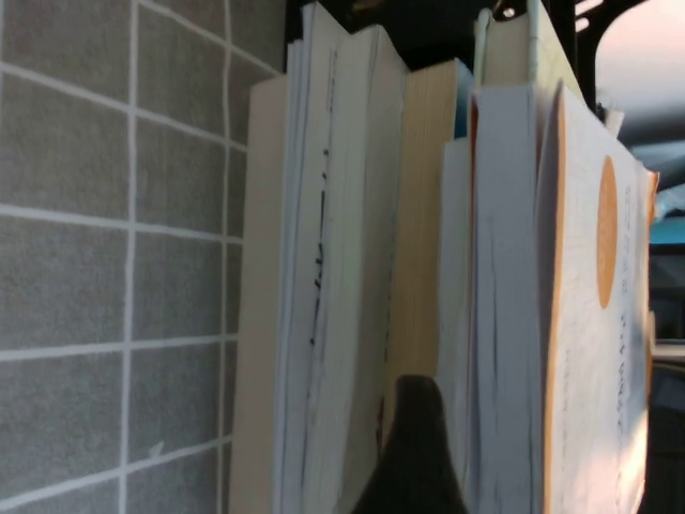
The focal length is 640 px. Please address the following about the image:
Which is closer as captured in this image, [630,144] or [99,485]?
[99,485]

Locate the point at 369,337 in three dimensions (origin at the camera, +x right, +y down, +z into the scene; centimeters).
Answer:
(1.2, 2.7, 23.9)

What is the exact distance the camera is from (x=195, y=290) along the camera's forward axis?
247 mm

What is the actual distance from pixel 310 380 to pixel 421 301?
54 mm

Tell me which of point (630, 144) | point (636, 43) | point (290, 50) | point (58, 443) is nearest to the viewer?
point (58, 443)

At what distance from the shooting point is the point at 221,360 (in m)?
0.258

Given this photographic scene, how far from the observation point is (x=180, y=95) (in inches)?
9.67

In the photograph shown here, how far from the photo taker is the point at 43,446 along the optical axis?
189mm

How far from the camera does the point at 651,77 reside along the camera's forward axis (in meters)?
1.110

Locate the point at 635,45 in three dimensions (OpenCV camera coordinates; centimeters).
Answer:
(45.1, -33.5, 98.9)

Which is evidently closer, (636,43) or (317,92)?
(317,92)

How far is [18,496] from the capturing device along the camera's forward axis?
182 mm

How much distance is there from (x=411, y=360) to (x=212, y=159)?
0.367ft

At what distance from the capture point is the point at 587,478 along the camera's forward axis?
240 millimetres

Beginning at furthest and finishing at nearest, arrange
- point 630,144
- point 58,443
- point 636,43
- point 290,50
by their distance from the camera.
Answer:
point 630,144, point 636,43, point 290,50, point 58,443

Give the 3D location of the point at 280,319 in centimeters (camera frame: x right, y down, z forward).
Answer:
(-2.1, 1.9, 23.1)

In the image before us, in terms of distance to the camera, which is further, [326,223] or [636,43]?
[636,43]

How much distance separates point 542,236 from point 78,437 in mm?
158

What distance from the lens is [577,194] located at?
229 mm

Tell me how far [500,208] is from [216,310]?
11.6 cm

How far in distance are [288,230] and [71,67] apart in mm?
88

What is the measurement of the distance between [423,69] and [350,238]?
0.087 m

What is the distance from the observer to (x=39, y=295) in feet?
0.628
